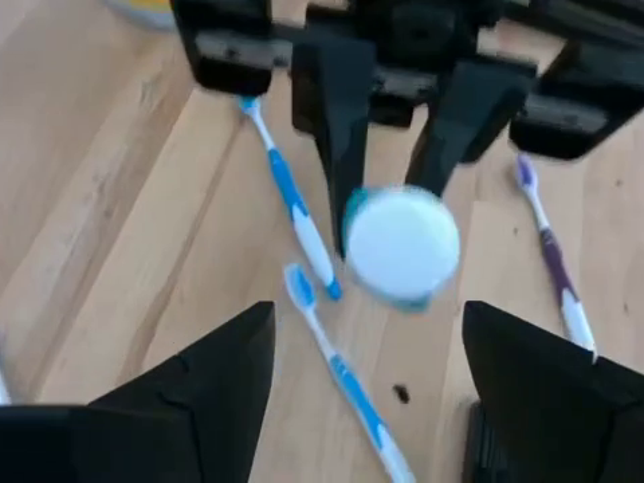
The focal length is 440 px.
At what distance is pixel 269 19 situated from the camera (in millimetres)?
173

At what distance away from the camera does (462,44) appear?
16.3 centimetres

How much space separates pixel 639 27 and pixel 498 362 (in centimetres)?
50.1

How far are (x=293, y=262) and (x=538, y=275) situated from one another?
18.5cm

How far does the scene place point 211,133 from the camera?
0.324 m

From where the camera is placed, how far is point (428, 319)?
29.7cm

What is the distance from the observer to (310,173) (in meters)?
0.324

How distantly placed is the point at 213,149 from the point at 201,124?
2.4cm

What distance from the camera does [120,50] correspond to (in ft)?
1.108

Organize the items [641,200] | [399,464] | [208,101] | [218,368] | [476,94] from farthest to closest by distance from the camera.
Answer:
[641,200]
[208,101]
[399,464]
[476,94]
[218,368]

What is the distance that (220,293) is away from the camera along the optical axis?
282 millimetres

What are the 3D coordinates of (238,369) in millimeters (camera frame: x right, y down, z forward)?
(-15, 22, 75)

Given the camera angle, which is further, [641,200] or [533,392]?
[641,200]

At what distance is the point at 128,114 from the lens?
319mm

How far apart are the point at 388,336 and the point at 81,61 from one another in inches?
12.02

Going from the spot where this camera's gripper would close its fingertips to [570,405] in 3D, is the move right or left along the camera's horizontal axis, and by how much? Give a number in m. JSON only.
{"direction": "right", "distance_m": 0.026}

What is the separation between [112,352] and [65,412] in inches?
9.95

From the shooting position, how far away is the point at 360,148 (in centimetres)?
16.1

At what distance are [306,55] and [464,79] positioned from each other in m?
0.057

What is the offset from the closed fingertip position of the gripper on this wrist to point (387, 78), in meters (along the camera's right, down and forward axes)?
(0.015, -0.086, 0.068)

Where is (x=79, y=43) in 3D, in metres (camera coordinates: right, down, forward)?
(-0.187, -0.153, 0.334)

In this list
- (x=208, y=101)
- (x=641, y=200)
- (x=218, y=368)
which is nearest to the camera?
(x=218, y=368)

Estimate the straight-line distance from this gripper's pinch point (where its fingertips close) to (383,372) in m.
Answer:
0.185

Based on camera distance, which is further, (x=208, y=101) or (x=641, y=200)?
(x=641, y=200)

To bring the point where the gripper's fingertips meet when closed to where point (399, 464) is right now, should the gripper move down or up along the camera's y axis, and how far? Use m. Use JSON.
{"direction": "down", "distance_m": 0.112}

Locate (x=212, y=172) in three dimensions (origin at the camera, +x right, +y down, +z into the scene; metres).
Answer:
(-0.078, -0.050, 0.312)

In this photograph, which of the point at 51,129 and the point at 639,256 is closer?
the point at 51,129
